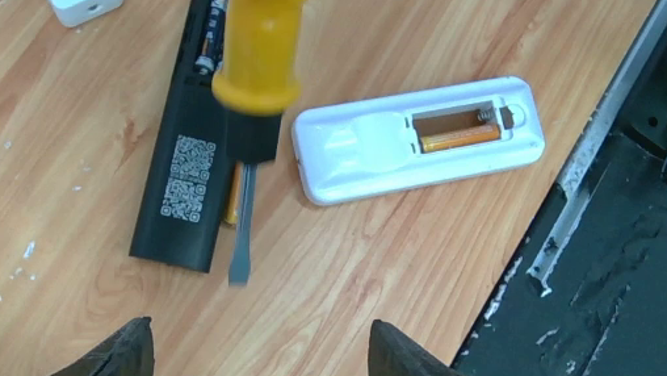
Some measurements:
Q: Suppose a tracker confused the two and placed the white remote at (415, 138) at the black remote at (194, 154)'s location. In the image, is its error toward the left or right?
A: left
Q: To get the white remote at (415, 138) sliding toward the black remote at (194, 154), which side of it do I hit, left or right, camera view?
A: right
